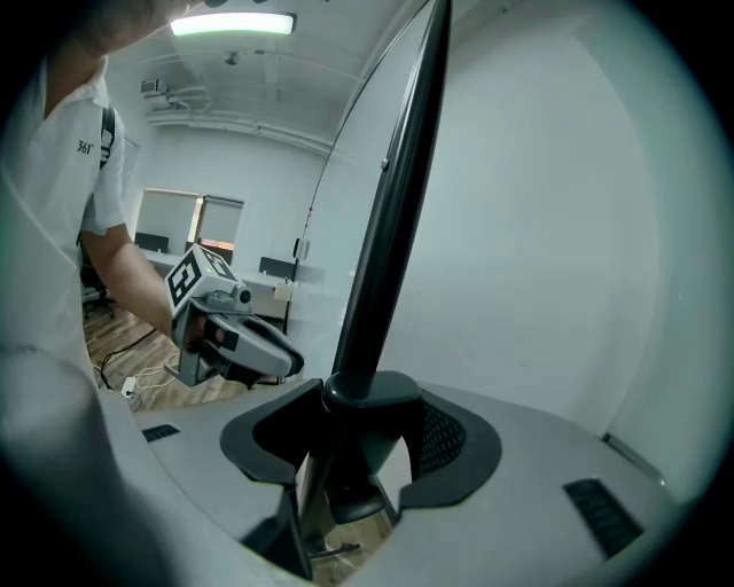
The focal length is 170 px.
Query: At what distance from the camera does the point at x=273, y=190 appear? Measure in meters. A rough figure will do.
Result: 2.1 m
Query: Tell me how far into the scene the point at x=266, y=228 sits, measured from the camera. Measure in meters. A rough figure will do.
Result: 2.2 m
Query: Camera distance of the point at x=242, y=221? Measure in meters. A rough figure will do.
Result: 2.1 m
Query: dist the point at x=242, y=344 to the point at x=273, y=190? Measure in meters. A rough figure will do.
Result: 2.8 m
Query: whether the point at x=240, y=204 is farther from the viewer than the point at x=205, y=280
Result: yes
